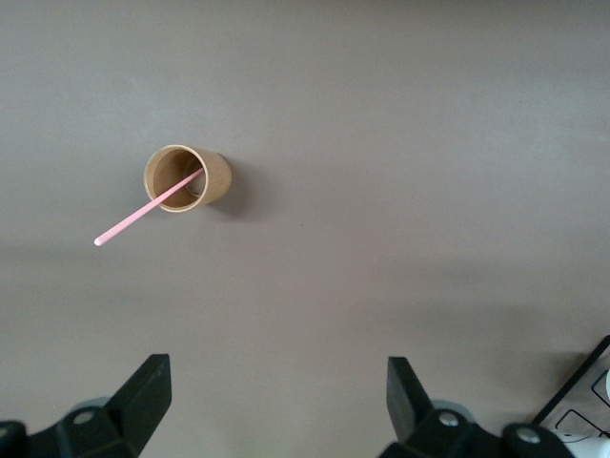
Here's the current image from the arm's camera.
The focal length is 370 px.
> Closer to the jaws, the pink chopstick or is it the tan cup?
a: the tan cup b: the pink chopstick
b
